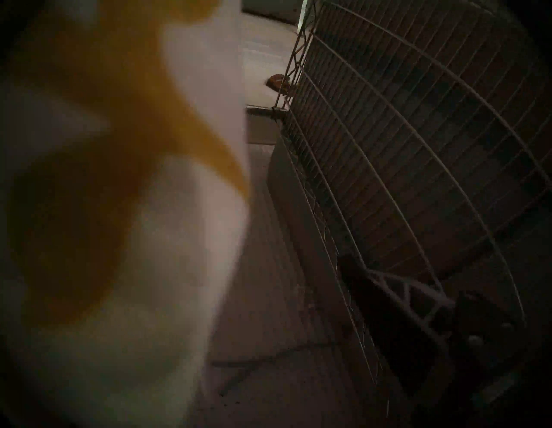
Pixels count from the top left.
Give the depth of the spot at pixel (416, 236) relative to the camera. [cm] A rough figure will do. roughly 24cm
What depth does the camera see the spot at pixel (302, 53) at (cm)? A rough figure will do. roughly 45cm
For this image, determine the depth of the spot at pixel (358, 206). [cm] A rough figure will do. roughly 32cm
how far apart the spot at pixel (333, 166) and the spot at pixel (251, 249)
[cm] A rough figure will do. roughly 26cm
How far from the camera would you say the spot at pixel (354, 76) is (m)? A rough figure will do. roughly 0.31m
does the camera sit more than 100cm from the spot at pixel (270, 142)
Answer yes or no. no
